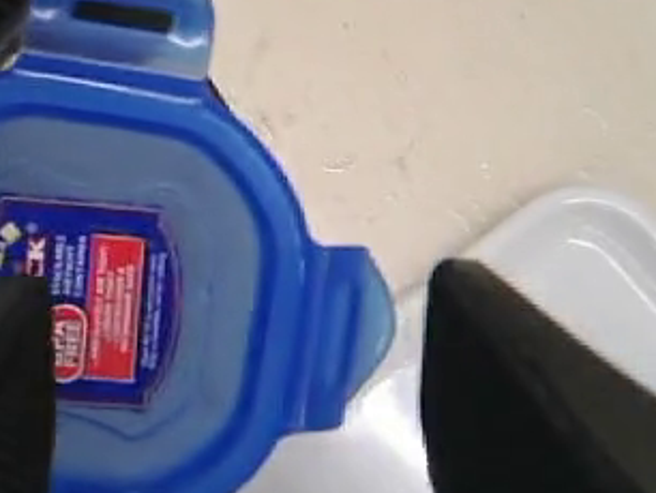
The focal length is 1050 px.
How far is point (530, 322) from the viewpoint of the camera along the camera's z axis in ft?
0.345

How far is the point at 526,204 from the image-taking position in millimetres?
405

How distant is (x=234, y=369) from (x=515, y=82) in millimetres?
260

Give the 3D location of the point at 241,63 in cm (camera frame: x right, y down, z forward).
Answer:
(-3.3, -7.1, 40.5)

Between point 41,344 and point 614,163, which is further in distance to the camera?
point 614,163

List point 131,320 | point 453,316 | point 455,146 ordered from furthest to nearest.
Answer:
point 455,146 → point 131,320 → point 453,316

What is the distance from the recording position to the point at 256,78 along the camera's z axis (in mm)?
405

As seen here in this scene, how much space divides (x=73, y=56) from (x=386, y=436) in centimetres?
24.1

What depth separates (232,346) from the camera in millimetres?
184

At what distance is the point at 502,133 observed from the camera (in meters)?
0.409

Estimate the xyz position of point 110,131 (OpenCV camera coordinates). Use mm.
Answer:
(-36, -19, 175)

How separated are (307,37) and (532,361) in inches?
12.86

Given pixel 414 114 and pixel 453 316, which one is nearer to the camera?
pixel 453 316

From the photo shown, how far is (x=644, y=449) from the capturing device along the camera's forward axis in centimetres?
8.3

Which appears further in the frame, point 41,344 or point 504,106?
point 504,106

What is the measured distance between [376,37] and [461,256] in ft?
0.295

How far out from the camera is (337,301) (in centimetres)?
19.2

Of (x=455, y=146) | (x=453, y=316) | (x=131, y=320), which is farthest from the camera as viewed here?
(x=455, y=146)

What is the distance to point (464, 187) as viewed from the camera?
0.405m

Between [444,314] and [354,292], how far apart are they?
8.1 centimetres

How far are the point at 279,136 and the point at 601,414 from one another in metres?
0.321

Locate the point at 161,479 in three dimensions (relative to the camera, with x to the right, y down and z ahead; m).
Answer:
(-0.028, 0.039, 0.183)

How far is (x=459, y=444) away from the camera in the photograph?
11.1 cm
